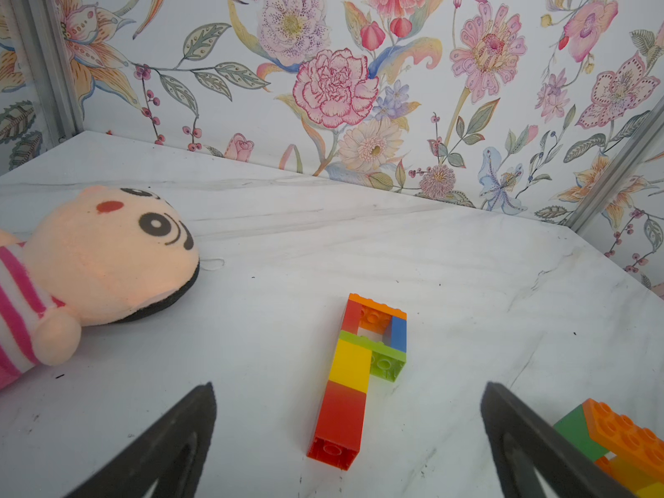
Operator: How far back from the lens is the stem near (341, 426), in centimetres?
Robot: 19.2 centimetres
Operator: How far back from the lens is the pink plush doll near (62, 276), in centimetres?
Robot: 19.5 centimetres
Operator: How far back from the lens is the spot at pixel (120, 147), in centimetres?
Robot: 47.3 centimetres
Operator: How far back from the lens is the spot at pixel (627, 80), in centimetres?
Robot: 56.7 centimetres
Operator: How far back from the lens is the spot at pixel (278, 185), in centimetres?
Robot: 50.5 centimetres
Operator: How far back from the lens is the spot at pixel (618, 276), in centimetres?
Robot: 56.2 centimetres
